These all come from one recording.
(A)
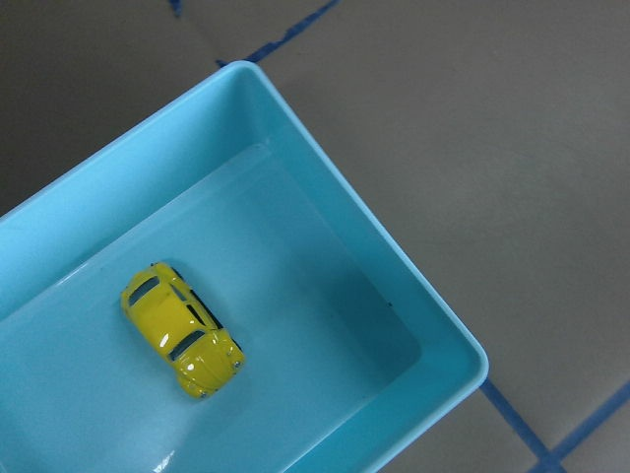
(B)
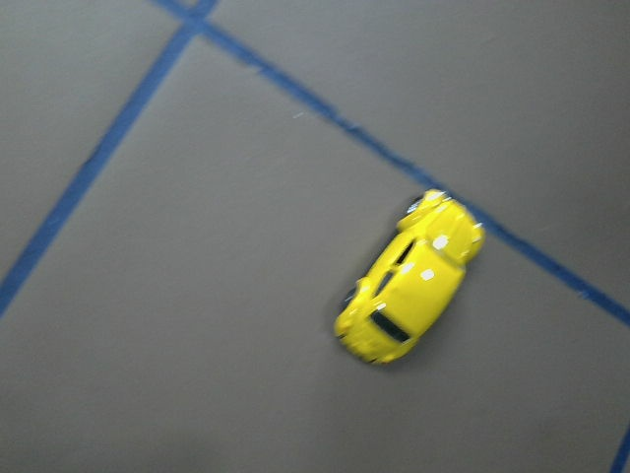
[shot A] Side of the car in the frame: left.
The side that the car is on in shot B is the right.
